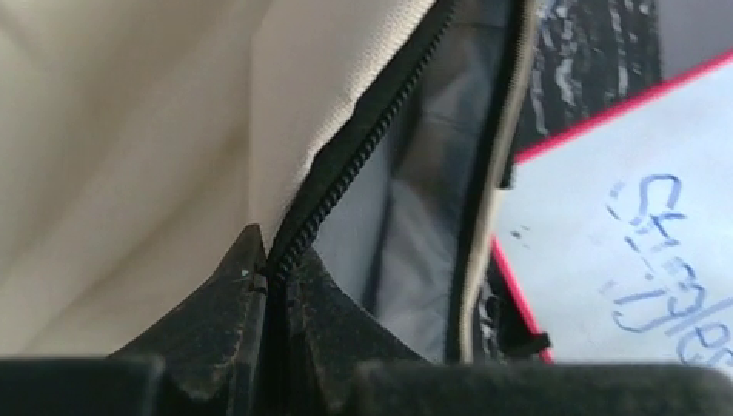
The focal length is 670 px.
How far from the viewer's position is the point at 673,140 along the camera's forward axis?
0.46m

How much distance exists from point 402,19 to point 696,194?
41.0cm

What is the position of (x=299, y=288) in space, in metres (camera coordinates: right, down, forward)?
(-0.011, 0.013, 0.106)

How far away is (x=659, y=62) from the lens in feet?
2.53

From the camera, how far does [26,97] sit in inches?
7.91

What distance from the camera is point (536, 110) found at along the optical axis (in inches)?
22.13

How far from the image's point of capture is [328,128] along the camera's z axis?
12.5cm

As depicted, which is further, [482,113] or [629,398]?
[482,113]

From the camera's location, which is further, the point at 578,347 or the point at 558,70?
the point at 558,70

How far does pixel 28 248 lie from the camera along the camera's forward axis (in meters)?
0.21

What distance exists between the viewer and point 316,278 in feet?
0.36

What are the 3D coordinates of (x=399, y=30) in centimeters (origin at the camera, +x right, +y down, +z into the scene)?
(0.6, -3.5, 13.1)

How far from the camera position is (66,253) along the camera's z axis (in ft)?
0.72

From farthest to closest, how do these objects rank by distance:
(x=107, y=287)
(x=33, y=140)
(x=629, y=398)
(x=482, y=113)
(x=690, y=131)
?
(x=690, y=131)
(x=482, y=113)
(x=107, y=287)
(x=33, y=140)
(x=629, y=398)

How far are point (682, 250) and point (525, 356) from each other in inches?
5.21

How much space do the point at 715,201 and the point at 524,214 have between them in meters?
0.13

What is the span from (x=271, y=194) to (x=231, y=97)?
0.362 ft

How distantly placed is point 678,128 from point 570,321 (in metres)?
0.15

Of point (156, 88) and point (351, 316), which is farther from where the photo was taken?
point (156, 88)

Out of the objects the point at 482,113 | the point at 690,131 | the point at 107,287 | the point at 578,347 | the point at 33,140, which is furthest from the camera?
the point at 578,347

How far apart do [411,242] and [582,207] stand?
171 mm

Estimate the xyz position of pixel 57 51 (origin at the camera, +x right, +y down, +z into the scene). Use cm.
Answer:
(-10.0, -5.1, 20.4)

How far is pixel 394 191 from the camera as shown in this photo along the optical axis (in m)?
0.35
